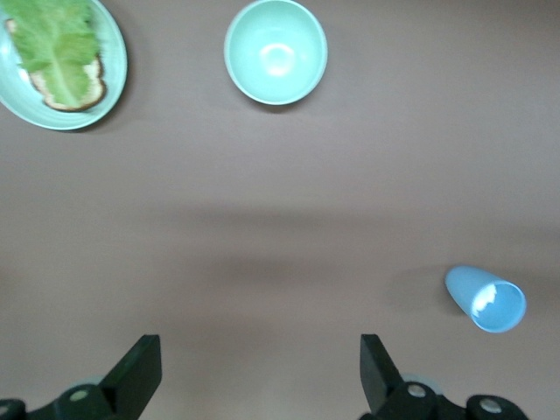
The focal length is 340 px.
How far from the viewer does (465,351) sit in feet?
2.008

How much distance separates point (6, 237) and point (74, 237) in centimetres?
11.0

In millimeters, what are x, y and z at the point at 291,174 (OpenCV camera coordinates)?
(14, -63, 541)

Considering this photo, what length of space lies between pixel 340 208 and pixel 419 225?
13.6 cm

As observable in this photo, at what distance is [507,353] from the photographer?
2.019ft

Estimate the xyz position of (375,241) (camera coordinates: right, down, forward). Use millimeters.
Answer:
(155, 47, 567)

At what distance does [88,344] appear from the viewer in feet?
1.940

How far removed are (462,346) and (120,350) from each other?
2.013 ft

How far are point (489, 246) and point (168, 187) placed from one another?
1.786ft

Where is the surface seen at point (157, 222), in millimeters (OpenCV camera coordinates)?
(-203, 14, 551)

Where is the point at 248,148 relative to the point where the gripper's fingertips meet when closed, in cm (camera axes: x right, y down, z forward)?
(-4.3, -16.5, 36.7)

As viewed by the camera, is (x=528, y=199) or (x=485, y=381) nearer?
(x=528, y=199)

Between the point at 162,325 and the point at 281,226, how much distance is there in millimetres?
272

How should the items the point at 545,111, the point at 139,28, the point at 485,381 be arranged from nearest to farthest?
the point at 139,28 < the point at 545,111 < the point at 485,381

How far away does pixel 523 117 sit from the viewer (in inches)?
20.96

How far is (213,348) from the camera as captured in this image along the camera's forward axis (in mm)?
599

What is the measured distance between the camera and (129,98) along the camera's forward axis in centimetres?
51.2

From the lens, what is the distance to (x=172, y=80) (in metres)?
0.509

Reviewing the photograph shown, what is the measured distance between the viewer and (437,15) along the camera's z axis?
1.640ft

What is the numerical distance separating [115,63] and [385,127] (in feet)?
1.367

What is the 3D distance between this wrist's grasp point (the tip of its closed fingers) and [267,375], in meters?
0.504

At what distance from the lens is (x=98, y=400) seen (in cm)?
10.1

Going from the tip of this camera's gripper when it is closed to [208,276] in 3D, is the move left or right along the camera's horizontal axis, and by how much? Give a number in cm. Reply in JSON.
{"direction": "left", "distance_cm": 11.4}

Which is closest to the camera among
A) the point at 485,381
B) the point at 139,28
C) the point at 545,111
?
the point at 139,28

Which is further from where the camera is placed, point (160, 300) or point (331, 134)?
point (160, 300)

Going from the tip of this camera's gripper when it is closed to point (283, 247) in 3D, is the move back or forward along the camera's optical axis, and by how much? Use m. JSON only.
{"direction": "forward", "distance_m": 0.400}

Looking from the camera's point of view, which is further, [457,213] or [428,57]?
[457,213]
